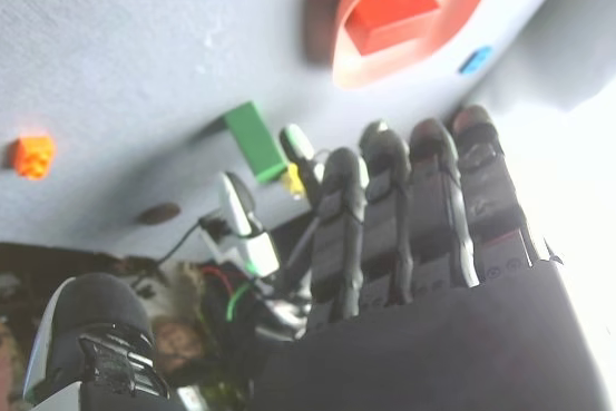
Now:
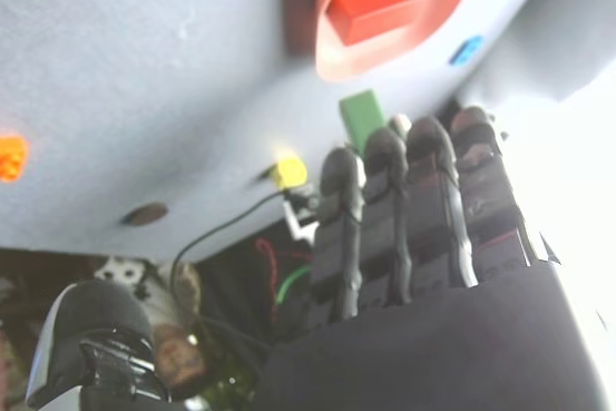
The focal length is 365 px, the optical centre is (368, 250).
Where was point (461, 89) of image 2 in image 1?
[469, 97]
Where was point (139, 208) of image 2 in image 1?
[154, 208]
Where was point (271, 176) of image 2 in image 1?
[281, 179]
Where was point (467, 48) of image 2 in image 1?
[476, 58]
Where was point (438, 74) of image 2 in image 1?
[447, 82]
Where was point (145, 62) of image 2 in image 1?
[171, 69]
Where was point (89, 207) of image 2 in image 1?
[106, 206]
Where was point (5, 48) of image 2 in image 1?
[42, 53]
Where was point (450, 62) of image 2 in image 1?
[459, 71]
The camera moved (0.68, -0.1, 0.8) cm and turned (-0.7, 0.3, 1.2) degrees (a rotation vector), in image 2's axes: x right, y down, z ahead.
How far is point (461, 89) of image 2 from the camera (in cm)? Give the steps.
In image 1: (469, 97)
Lens distortion: small
Without the rotation = (469, 97) rotated by (0.7, -0.3, -1.2) degrees = (464, 90)
Shift in x = 464 - 461 = 3 px, too small to triangulate
Estimated depth ≈ 59.5 cm
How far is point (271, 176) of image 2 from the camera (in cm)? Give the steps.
In image 1: (281, 179)
Lens distortion: small
Without the rotation = (281, 179) rotated by (0.7, -0.3, -1.2) degrees = (277, 176)
Shift in x = 277 - 271 = 6 px, too small to triangulate
Estimated depth ≈ 50.1 cm
